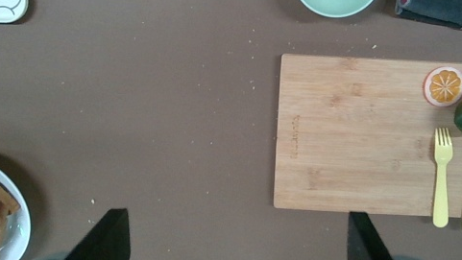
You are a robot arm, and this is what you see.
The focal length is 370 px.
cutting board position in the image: (360, 137)
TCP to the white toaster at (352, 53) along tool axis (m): No white toaster visible
